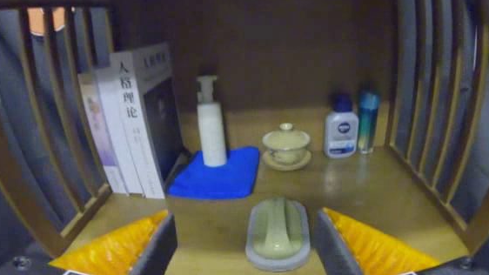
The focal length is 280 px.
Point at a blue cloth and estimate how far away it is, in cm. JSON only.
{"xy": [204, 183], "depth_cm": 42.8}
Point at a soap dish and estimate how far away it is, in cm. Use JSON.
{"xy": [265, 264], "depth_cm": 25.9}
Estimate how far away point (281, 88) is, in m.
0.51
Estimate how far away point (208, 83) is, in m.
0.48
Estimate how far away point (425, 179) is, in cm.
37.1
